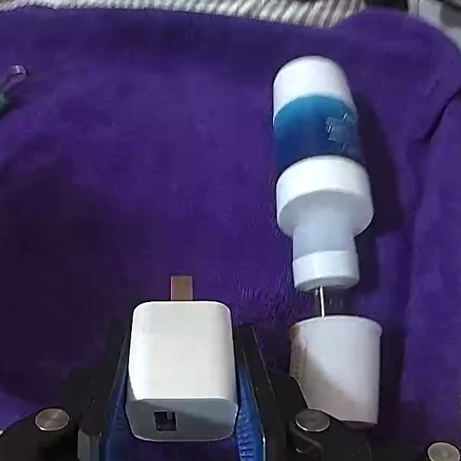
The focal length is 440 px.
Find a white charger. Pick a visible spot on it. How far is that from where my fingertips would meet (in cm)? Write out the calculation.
Where the fingertips would meet: pixel (186, 345), depth ≈ 12.9 cm
White charger: pixel (179, 362), depth ≈ 10.1 cm
Forward = object depth - fingertip depth = 10.1 - 12.9 = -2.8 cm
Right of the fingertips ≈ -0.2 cm
Down from the fingertips ≈ -0.4 cm
Total distance = √(forward² + right² + down²) = √((-2.8)² + (-0.2)² + (-0.4)²) = 2.8 cm
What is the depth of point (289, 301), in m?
0.155
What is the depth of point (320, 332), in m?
0.122
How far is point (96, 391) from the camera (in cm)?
8.8
